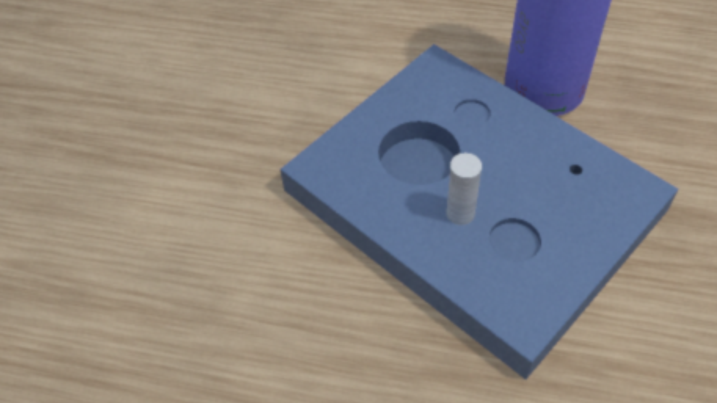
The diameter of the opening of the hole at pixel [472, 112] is 2.2 centimeters.
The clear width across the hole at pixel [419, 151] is 4.9 centimeters.
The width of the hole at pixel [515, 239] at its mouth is 2.8 centimeters.
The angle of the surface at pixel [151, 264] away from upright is 90 deg.
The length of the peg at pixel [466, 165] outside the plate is 4.4 centimeters.
